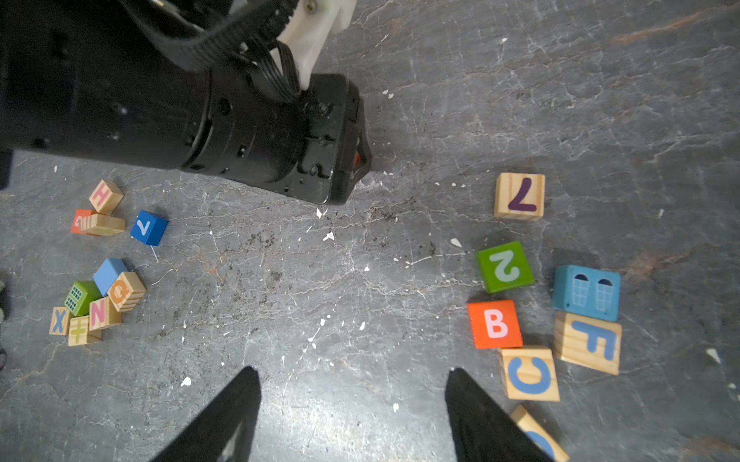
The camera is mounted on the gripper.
### Looking at this frame, how far are the fingertips from the blue cube at x=587, y=289?
6.6 inches from the fingertips.

### How far off is the green block at x=502, y=262 from whoever took this picture?
The depth is 7.4 inches.

### Is the green block at x=502, y=262 right of the gripper or left of it?
Right for the green block at x=502, y=262.

